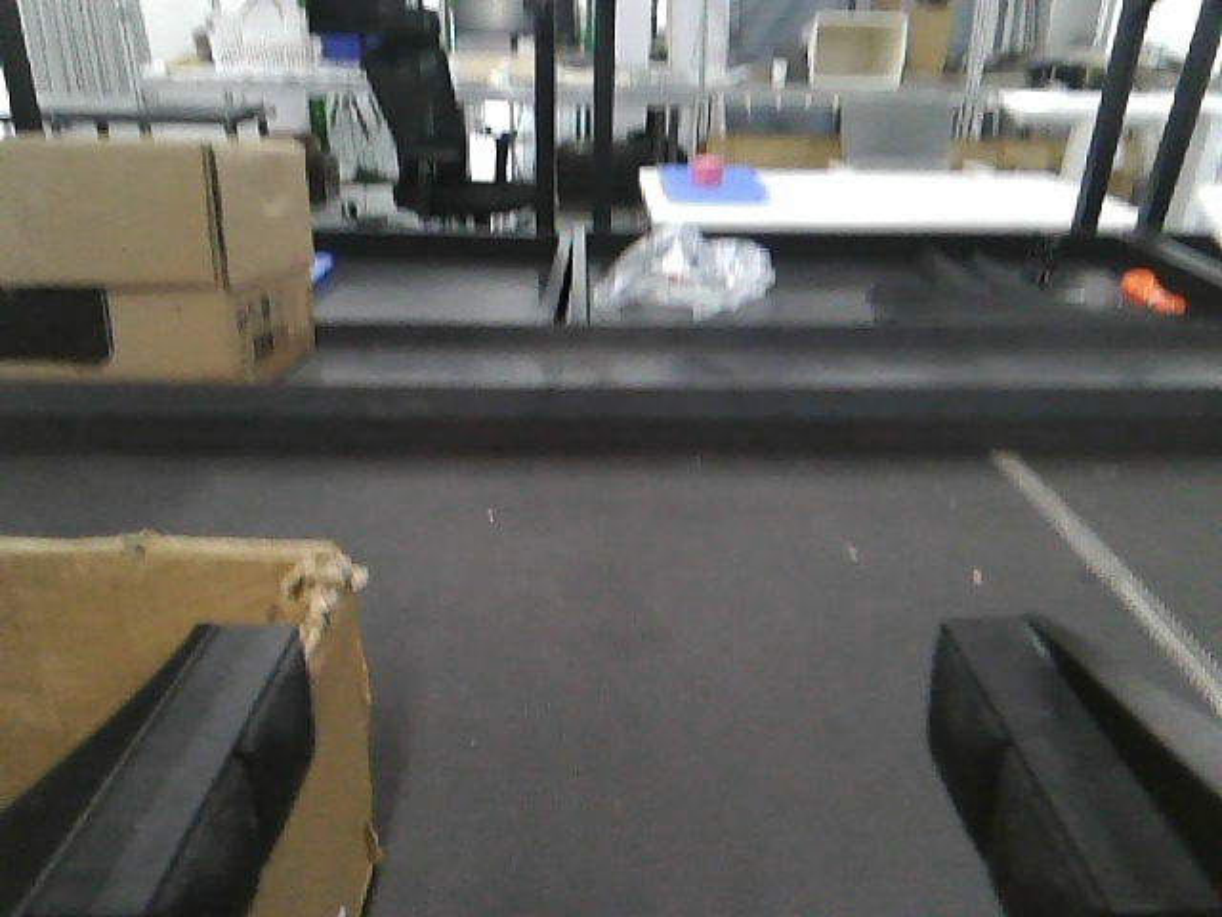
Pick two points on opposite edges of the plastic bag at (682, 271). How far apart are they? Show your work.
Real size ~ 27.9 cm
Endpoints: (616, 265), (774, 281)
Apparent size = sqrt((774 - 616)**2 + (281 - 265)**2) = 159 px
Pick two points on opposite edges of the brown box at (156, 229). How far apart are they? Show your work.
Real size ~ 22.1 cm
Endpoints: (156, 142), (156, 379)
Apparent size = 379 - 142 = 237 px
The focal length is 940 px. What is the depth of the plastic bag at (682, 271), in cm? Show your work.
Depth = focal length * real size / apparent size = 940 * 27.9 / 159 = 164.9 cm
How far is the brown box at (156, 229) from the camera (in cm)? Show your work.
Depth = focal length * real size / apparent size = 940 * 22.1 / 237 = 87.7 cm
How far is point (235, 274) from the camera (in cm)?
89.7
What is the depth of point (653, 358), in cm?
115.1
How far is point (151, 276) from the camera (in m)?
0.87
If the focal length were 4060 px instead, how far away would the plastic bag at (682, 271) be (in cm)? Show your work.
Depth = focal length * real size / apparent size = 4060 * 27.9 / 159 = 712.4 cm
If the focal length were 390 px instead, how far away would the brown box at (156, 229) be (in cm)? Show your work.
Depth = focal length * real size / apparent size = 390 * 22.1 / 237 = 36.4 cm
